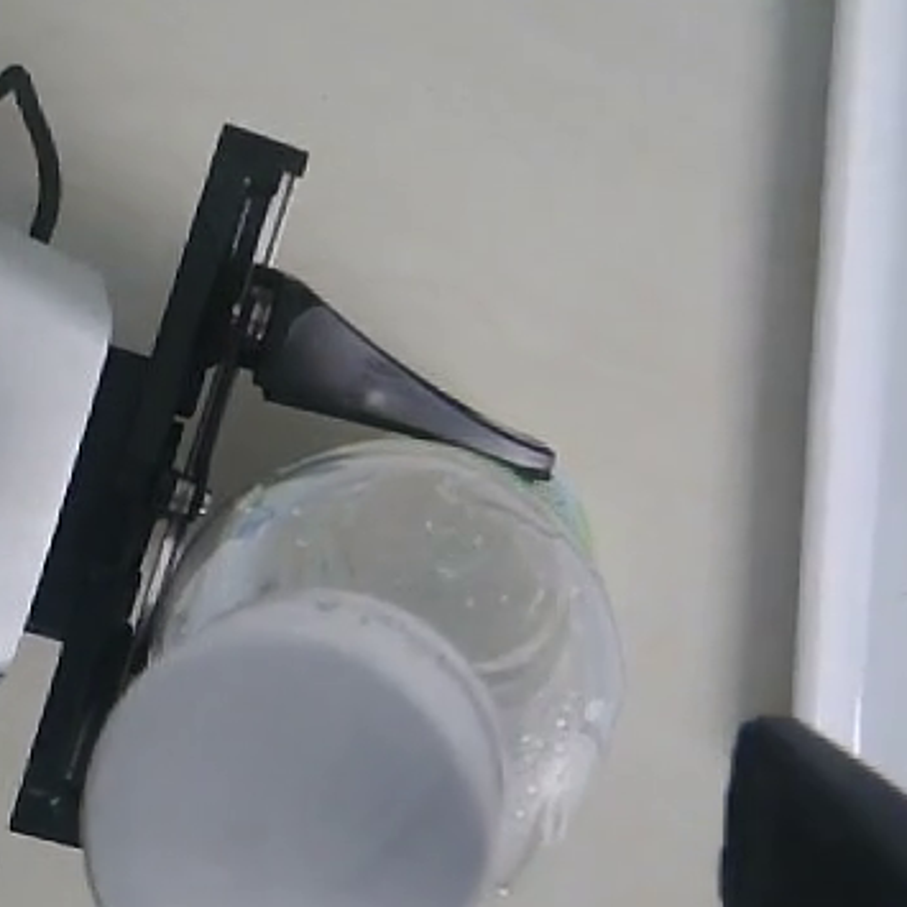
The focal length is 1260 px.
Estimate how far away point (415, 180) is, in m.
0.343
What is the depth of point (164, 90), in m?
0.353
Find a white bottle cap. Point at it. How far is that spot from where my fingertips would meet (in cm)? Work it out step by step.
Where the fingertips would meet: at (362, 817), depth ≈ 12.0 cm
White bottle cap: at (295, 783), depth ≈ 11.4 cm
Ahead = object depth - fingertip depth = 11.4 - 12.0 = -0.6 cm
Right of the fingertips ≈ -0.6 cm
Down from the fingertips ≈ -0.5 cm
Distance = √(ahead² + right² + down²) = √((-0.6)² + (-0.6)² + (-0.5)²) = 1.0 cm
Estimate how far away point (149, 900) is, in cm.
11.7
